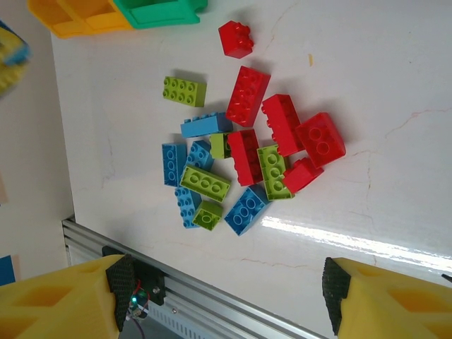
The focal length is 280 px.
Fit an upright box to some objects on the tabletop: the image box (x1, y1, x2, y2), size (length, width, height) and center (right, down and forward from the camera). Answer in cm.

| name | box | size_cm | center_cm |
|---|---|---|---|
| red toy brick | [282, 157, 323, 194] | [3.4, 2.5, 3.2] | [8.3, 0.4, 29.7] |
| red toy brick | [262, 94, 304, 157] | [6.2, 2.5, 3.2] | [6.6, -4.8, 29.9] |
| red toy brick | [218, 20, 254, 59] | [3.5, 2.5, 3.1] | [1.6, -14.7, 31.5] |
| red toy brick | [228, 129, 263, 186] | [6.2, 2.2, 3.2] | [2.8, -1.5, 33.5] |

